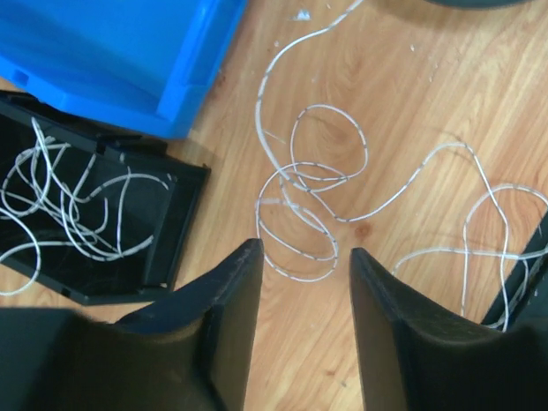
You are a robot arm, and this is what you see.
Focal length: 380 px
Can you tell me whether the black tray at x=132, y=279 is more than 5 inches from the gripper's fingertips in a straight line? Reply YES or NO. YES.
In the camera view, which horizontal direction from the gripper is the blue bin at x=111, y=51 in? left
Against the black tray at x=132, y=279, is the blue bin at x=111, y=51 down or up in the picture? up
Does the gripper undershoot the blue bin at x=111, y=51 with its fingertips when it advances 20 inches in its pointing direction? Reply YES or NO. NO.
